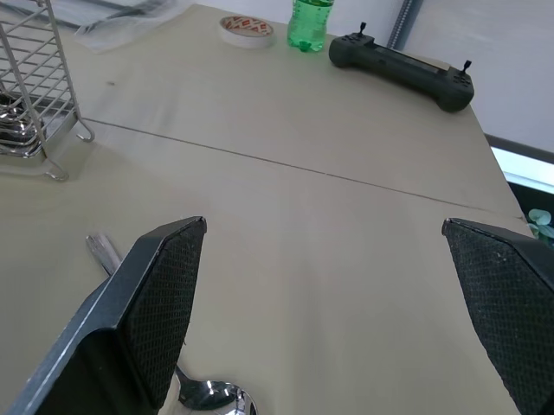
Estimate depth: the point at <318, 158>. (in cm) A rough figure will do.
37 cm.
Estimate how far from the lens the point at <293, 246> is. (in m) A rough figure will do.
0.27 m.
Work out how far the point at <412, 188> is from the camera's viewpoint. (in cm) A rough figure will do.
37 cm.
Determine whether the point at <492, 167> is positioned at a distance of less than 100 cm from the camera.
Yes.
